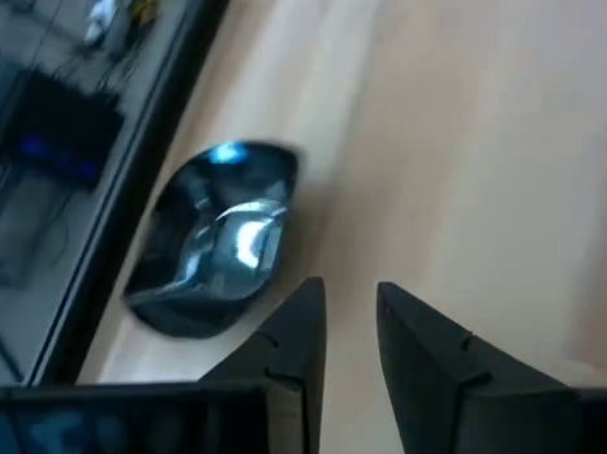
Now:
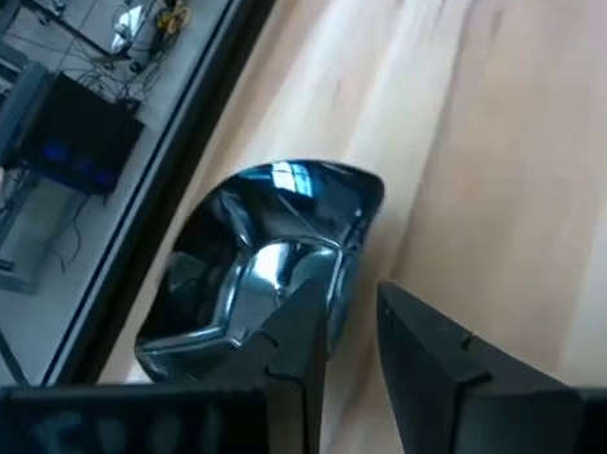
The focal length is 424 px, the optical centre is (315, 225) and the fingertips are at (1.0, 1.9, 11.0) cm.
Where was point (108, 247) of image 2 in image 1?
[90, 238]
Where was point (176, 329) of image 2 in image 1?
[154, 283]
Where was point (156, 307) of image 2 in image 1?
[136, 273]
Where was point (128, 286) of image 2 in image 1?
[107, 275]
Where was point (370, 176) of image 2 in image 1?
[293, 151]
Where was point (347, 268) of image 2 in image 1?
[281, 229]
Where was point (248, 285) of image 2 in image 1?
[208, 248]
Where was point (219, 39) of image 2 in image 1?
[184, 32]
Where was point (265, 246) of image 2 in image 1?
[222, 214]
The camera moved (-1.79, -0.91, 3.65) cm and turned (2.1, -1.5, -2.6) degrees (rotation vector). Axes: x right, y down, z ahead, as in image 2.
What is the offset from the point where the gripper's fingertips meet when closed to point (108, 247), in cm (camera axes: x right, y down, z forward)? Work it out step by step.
Same point in image 1: (90, 238)
Lens distortion: small
Without the rotation = (90, 238) rotated by (-2.1, 1.5, 2.6) degrees = (103, 243)
Disparity in x = 103 - 108 = -5 px, too small to triangulate
Estimated depth ≈ 21.3 cm
Right of the camera = (x - centre x) × depth / focal length = (108 - 315) × 21.3 / 424 = -10.4 cm
Down from the camera = (y - centre y) × depth / focal length = (247 - 225) × 21.3 / 424 = 1.1 cm
From the fingertips = (right, down, depth) - fingertips = (-10.4, 1.1, 21.3) - (1.0, 1.9, 11.0) = (-11.4, -0.8, 10.3) cm
Is that point where the fingertips would close? no
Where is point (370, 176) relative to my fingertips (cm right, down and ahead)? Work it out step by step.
Same point in image 1: (293, 151)
Lens distortion: small
Without the rotation = (293, 151) rotated by (-2.1, 1.5, 2.6) degrees = (307, 166)
Disparity in x = 307 - 370 = -63 px
Pixels from centre = 307 - 315 = -8 px
Depth = (focal length × move right - pixels from centre × move ahead) / disparity = (424 × (-1.79) - (-8) × 3.65) / (-63) = (-758.96 - (-29.2)) / (-63) = -729.76 / (-63) = 11.6 cm
Right of the camera = (x - centre x) × depth / focal length = (370 - 315) × 11.6 / 424 = 1.5 cm
Down from the camera = (y - centre y) × depth / focal length = (176 - 225) × 11.6 / 424 = -1.3 cm
From the fingertips = (right, down, depth) - fingertips = (1.5, -1.3, 11.6) - (1.0, 1.9, 11.0) = (0.5, -3.2, 0.6) cm
Is that point where the fingertips would close? no
